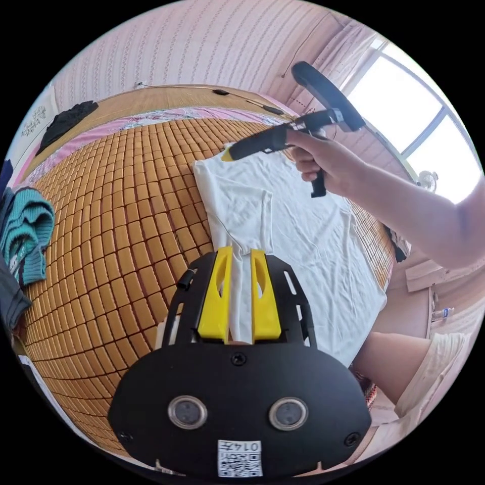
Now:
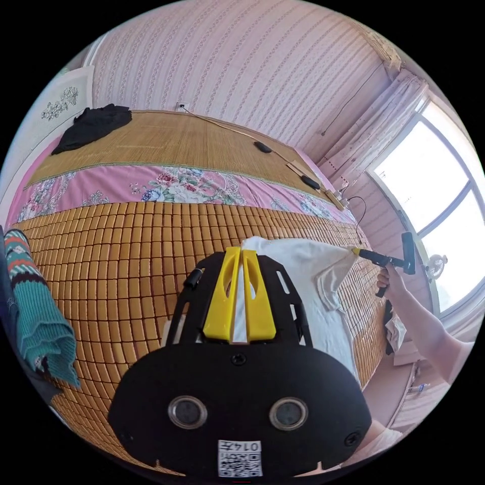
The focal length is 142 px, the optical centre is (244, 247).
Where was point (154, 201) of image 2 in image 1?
[127, 130]
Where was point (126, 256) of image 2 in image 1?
[106, 157]
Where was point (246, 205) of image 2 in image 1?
[204, 118]
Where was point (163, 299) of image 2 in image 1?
[132, 167]
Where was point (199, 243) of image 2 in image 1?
[163, 137]
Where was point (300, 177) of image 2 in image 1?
[261, 107]
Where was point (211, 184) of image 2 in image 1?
[173, 113]
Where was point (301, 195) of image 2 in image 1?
[262, 116]
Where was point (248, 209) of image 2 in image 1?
[206, 120]
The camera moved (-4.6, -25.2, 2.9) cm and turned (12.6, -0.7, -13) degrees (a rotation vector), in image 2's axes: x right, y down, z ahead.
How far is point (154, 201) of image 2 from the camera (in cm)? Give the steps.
In image 1: (127, 130)
Lens distortion: too large to triangulate
Estimated depth ~ 29.8 cm
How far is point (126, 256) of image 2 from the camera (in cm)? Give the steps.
In image 1: (106, 157)
Lens distortion: too large to triangulate
Estimated depth ~ 21.6 cm
